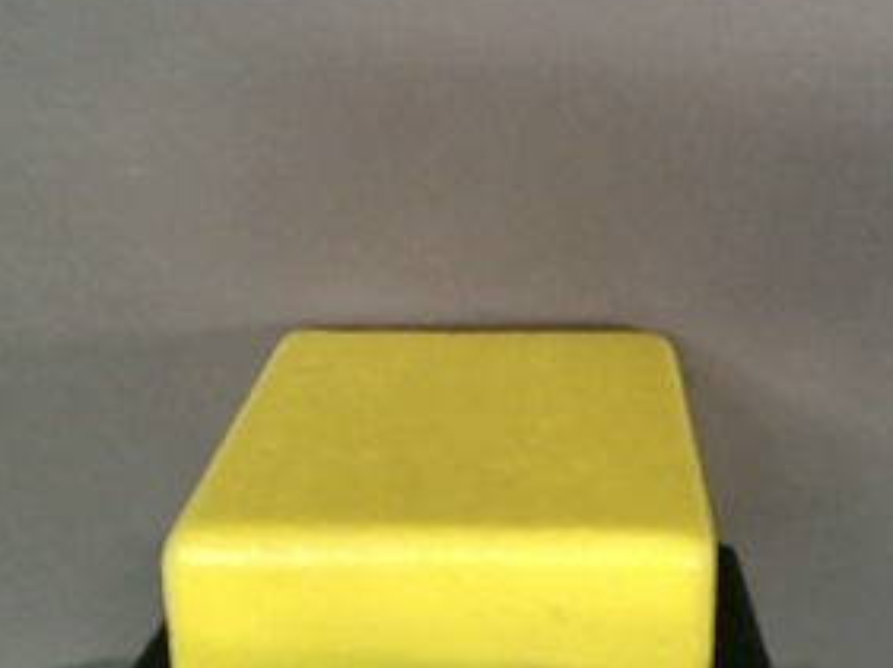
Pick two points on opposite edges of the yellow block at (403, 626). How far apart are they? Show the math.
Actual span ≈ 5.0 cm
Endpoints: (170, 626), (710, 626)
Apparent span = 710 - 170 = 540 px
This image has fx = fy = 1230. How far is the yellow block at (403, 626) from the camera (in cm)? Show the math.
Depth = focal length · actual span / apparent span = 1230 · 5.0 / 540 = 11.4 cm
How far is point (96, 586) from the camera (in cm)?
16.6
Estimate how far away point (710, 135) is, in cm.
15.0
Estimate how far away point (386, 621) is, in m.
0.112
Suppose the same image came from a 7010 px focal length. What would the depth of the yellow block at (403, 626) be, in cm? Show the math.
Depth = focal length · actual span / apparent span = 7010 · 5.0 / 540 = 64.9 cm
